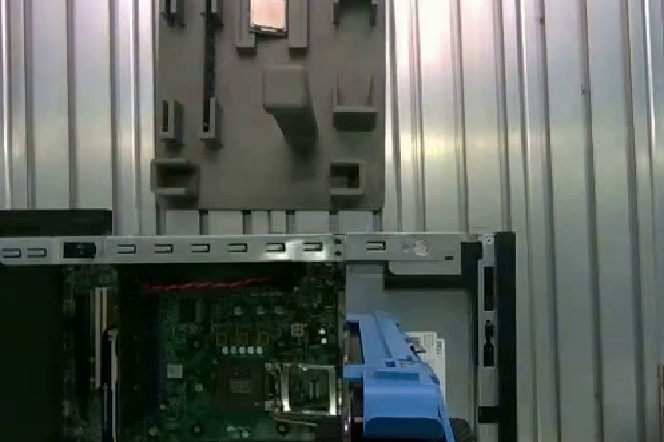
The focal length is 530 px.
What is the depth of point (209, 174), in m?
0.479
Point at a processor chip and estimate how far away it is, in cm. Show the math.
Position in the image: (267, 12)
Opposite edges: (250, 14), (286, 14)
Size in the image = 286 - 250 = 36 px
Physical size ~ 3.2 cm
Distance from the camera = focal length * physical size / size in the image = 530 * 3.2 / 36 = 47.1 cm
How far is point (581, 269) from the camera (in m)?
0.492
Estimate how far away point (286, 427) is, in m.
0.464
